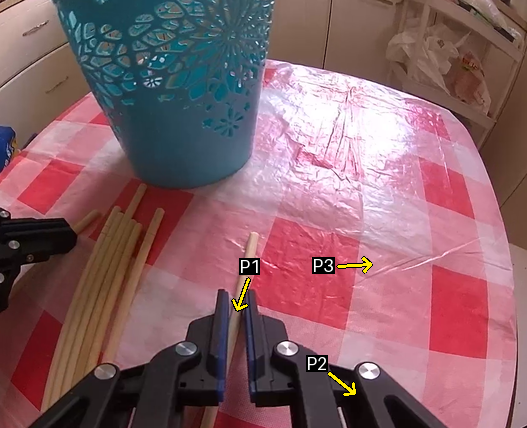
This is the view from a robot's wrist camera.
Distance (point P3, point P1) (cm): 8.1
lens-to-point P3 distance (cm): 14.3
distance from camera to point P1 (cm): 12.3
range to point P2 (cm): 5.9
